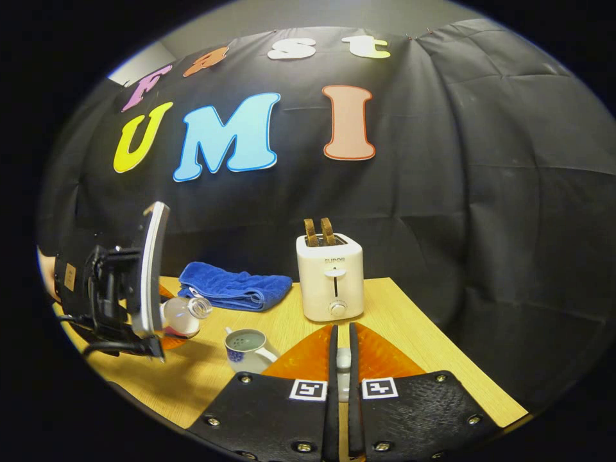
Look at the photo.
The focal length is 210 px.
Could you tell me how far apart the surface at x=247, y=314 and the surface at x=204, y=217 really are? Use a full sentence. As the crow flies, the surface at x=247, y=314 to the surface at x=204, y=217 is 350 millimeters.
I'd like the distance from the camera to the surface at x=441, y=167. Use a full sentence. The camera sees the surface at x=441, y=167 at a depth of 473 millimeters.
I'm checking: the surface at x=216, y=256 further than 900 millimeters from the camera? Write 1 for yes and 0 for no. 0
